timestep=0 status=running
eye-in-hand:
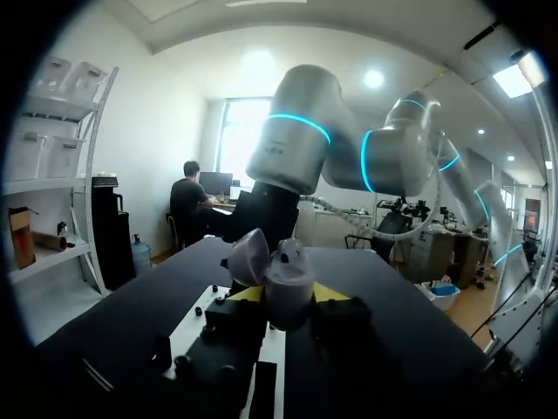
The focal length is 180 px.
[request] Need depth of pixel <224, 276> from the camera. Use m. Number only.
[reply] 0.39
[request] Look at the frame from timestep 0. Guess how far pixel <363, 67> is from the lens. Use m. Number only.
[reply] 1.53
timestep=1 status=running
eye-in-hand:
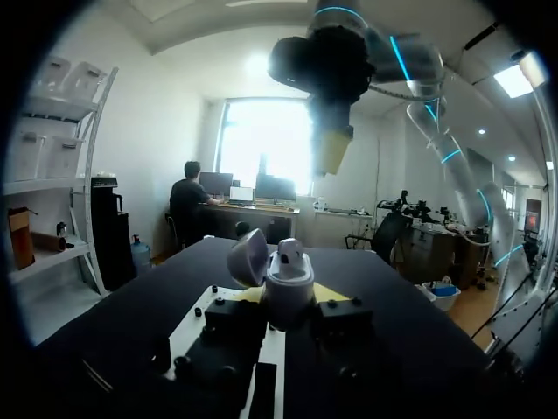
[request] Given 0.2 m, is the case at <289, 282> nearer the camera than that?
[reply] yes
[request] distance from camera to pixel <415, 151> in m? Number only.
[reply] 2.24
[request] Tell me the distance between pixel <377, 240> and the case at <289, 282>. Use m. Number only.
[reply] 1.56
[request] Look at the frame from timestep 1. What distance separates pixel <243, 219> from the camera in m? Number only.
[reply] 2.30
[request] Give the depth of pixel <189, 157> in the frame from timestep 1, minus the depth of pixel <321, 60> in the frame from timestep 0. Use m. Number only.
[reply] 0.89
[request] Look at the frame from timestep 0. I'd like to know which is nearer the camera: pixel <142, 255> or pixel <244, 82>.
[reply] pixel <142, 255>
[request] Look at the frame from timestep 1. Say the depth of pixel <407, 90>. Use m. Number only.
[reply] 1.68
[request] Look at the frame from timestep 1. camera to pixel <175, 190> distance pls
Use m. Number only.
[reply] 1.82
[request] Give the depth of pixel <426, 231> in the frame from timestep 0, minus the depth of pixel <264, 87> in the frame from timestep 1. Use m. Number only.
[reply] -0.94
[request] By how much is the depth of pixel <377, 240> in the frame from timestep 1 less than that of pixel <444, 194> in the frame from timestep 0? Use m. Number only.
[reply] 0.83
